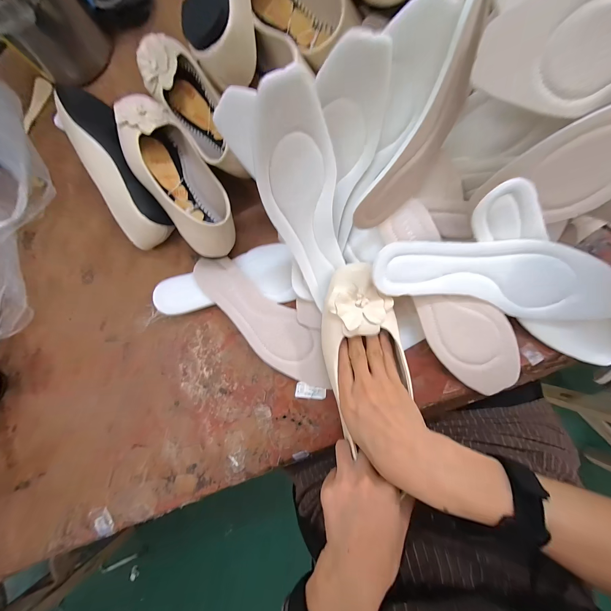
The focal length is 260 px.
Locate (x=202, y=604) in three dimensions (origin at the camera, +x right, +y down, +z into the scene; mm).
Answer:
(-404, 1177, 1013)

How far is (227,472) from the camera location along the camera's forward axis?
343mm

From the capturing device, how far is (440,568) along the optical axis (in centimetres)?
25.7

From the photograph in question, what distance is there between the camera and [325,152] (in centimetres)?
25.0

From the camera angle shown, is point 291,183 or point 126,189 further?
point 126,189

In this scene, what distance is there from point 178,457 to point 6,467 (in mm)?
290

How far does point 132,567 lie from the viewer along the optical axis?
1062 millimetres

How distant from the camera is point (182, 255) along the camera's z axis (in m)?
0.386

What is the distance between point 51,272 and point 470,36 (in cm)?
59.3

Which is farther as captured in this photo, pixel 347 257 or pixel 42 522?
pixel 42 522

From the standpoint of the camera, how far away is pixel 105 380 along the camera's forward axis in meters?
0.378

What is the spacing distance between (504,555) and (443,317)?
0.233 meters

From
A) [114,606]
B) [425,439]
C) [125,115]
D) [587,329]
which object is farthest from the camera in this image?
[114,606]

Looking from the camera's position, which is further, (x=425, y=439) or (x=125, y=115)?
(x=125, y=115)

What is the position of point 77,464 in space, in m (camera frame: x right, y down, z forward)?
(-0.333, 0.233, 0.376)

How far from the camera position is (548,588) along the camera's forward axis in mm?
250

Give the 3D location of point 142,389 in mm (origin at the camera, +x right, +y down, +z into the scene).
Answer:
(-236, 121, 373)

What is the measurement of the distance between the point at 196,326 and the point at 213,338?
0.104 feet

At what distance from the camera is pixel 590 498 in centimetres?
20.0

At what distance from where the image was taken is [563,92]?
7.99 inches

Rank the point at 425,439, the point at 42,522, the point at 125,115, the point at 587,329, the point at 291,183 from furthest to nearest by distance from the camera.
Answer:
the point at 42,522, the point at 125,115, the point at 587,329, the point at 291,183, the point at 425,439

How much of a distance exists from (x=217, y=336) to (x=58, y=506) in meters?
0.334

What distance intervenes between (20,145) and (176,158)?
177 millimetres
